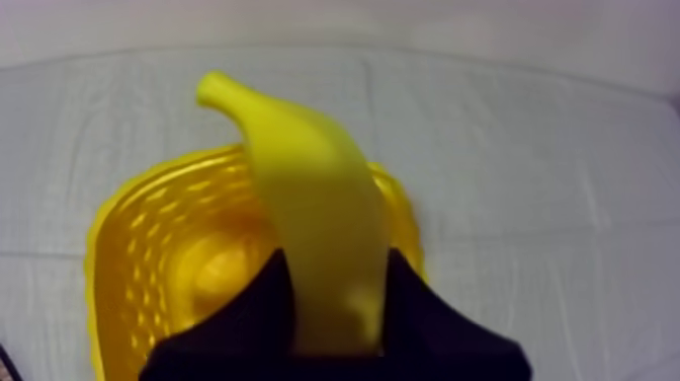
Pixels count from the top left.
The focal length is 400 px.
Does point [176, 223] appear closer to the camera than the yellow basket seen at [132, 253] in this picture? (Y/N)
N
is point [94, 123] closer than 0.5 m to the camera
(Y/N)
Y
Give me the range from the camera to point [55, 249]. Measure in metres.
0.256 m
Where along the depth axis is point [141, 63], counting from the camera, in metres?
0.323 m
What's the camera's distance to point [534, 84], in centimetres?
41.2 cm
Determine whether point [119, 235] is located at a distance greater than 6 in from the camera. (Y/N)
Y
